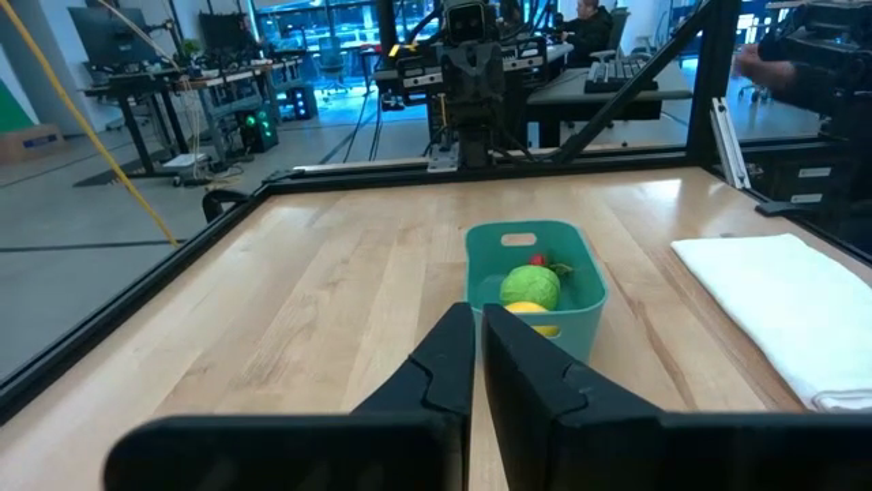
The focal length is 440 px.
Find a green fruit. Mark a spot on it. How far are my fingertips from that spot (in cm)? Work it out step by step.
Where the fingertips would meet: pixel (480, 327), depth: about 11.0 cm
Green fruit: pixel (532, 284), depth: about 36.7 cm
Ahead = object depth - fingertip depth = 36.7 - 11.0 = 25.7 cm
Right of the fingertips: about 6.7 cm
Down from the fingertips: about 0.9 cm
Total distance = sqrt(ahead^2 + right^2 + down^2) = sqrt(25.7^2 + 6.7^2 + 0.9^2) = 26.6 cm
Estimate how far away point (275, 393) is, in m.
0.33
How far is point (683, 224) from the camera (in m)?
0.53
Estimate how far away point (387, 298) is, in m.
0.44
